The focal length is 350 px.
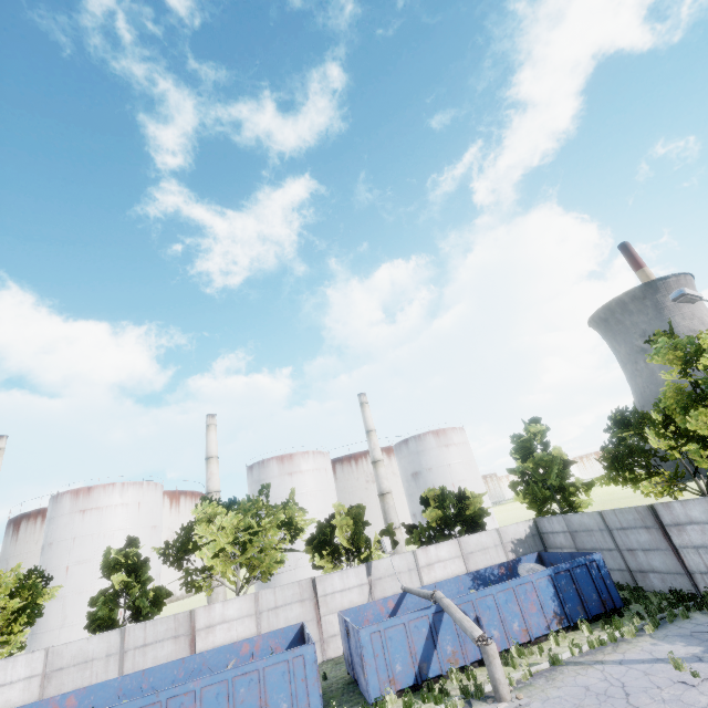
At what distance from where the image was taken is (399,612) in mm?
17234

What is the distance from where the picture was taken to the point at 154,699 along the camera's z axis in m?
11.2

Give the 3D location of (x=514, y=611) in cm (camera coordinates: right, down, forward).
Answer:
(657, 1050, 1445)

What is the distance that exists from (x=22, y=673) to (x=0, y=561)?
86834mm

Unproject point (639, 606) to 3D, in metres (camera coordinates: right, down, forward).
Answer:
(12.55, 11.10, 15.54)

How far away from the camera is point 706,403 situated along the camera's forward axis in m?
15.7

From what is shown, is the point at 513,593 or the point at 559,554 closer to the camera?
the point at 513,593

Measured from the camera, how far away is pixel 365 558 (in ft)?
71.9

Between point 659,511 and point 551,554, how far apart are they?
5700 mm

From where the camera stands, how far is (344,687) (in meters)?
14.4

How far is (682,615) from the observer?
13406 millimetres

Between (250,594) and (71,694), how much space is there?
7.40m

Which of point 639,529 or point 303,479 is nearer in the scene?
point 639,529

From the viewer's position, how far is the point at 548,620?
1452cm

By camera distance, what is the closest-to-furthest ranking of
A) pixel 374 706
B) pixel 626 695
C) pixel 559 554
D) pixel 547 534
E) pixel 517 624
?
pixel 626 695
pixel 374 706
pixel 517 624
pixel 559 554
pixel 547 534

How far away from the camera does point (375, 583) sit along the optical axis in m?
20.1

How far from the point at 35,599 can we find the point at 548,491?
31982mm

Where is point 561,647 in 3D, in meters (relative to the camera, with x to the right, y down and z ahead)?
(7.88, 11.16, 13.45)

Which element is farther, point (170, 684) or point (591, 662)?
point (170, 684)

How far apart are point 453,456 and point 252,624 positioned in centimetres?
4373

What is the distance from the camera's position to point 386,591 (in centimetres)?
2000

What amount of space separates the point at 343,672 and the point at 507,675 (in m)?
7.78

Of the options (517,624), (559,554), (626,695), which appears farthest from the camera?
(559,554)
